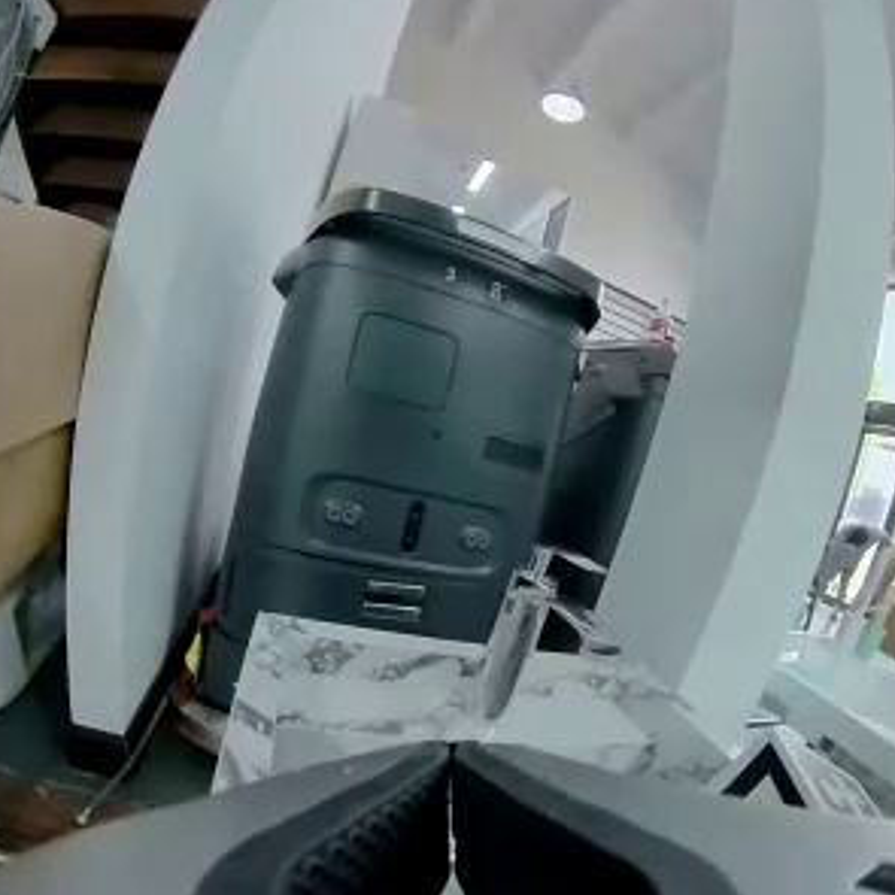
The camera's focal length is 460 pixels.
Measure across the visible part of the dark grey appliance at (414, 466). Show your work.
Real size ≈ 50.2 cm
Opposite edges: (254, 438), (547, 491)
Size in pixels = sqrt((547 - 254)^2 + (491 - 438)^2) = 298 px
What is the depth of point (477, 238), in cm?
59.5
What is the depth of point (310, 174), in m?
1.15
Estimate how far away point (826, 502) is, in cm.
55.0
